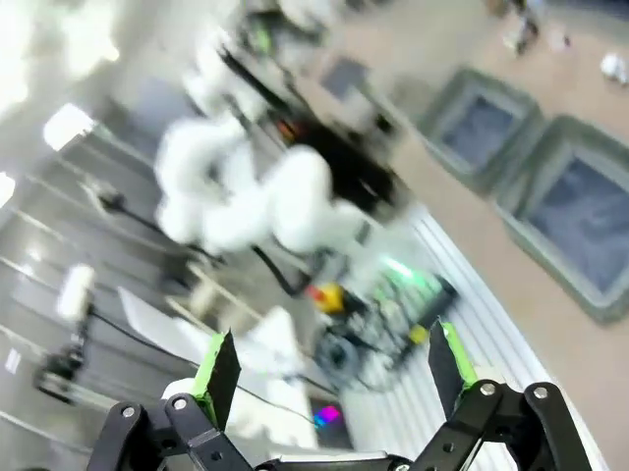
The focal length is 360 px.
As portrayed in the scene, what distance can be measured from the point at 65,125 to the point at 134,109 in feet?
6.56

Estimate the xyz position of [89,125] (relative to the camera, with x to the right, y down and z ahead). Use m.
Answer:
(-3.147, -1.697, 4.199)

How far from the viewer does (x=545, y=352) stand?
443mm

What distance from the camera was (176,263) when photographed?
3683 millimetres

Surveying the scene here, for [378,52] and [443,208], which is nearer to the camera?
[443,208]

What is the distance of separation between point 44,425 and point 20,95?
8.128 feet

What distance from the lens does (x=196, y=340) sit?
100.8cm

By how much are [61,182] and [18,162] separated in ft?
2.32

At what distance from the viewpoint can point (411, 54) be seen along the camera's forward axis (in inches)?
114.63

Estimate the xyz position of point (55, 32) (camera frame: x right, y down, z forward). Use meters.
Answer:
(-2.070, -1.708, 1.968)

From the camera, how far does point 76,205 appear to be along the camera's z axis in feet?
10.64

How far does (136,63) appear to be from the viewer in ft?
16.15

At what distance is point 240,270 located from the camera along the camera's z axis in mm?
2949

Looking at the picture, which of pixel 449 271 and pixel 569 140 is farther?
pixel 449 271

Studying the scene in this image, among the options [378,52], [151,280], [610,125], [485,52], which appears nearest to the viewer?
[610,125]

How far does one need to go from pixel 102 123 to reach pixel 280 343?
16.334 ft

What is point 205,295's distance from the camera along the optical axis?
2284 millimetres

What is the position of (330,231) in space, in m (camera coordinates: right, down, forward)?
(0.036, -0.031, 0.780)

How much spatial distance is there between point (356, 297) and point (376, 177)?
1283 millimetres

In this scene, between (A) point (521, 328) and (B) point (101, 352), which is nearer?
(A) point (521, 328)

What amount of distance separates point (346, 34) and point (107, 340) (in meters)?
2.94

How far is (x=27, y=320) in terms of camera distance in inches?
82.53

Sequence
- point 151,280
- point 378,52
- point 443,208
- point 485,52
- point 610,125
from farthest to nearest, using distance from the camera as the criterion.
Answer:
point 151,280
point 378,52
point 485,52
point 443,208
point 610,125
